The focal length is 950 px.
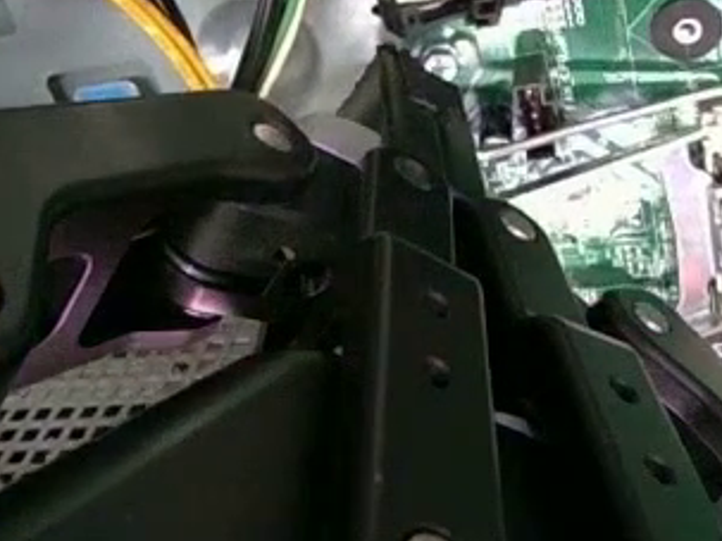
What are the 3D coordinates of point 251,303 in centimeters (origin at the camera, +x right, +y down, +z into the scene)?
(-1.3, 0.4, 11.6)

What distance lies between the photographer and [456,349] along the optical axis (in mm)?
91

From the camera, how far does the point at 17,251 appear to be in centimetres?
7.8

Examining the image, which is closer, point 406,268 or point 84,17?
point 406,268

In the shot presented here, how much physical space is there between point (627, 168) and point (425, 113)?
0.052m

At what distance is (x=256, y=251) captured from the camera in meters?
0.114

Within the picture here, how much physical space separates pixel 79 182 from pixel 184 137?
0.059 ft

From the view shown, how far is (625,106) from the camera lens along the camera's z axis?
17.4 cm

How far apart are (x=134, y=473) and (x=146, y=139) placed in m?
0.043

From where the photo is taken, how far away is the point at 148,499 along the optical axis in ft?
0.226

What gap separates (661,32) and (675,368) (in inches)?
2.80

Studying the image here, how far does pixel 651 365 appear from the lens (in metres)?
0.120

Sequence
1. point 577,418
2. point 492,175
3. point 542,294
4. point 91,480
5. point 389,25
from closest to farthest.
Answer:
point 91,480 → point 577,418 → point 542,294 → point 389,25 → point 492,175

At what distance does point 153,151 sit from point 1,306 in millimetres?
31

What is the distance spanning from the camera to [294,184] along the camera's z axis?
11.2 cm

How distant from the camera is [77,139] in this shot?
0.095 metres

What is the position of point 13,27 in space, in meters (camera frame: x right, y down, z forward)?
(-0.076, -0.053, 0.199)

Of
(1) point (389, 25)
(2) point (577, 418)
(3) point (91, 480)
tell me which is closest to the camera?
(3) point (91, 480)

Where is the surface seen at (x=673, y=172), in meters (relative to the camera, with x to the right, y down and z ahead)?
(0.059, -0.019, 0.179)

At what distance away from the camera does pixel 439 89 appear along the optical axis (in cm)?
15.7

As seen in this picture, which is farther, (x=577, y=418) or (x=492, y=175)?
(x=492, y=175)

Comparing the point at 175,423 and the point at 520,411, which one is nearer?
the point at 175,423

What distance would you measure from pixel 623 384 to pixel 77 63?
14.6 centimetres
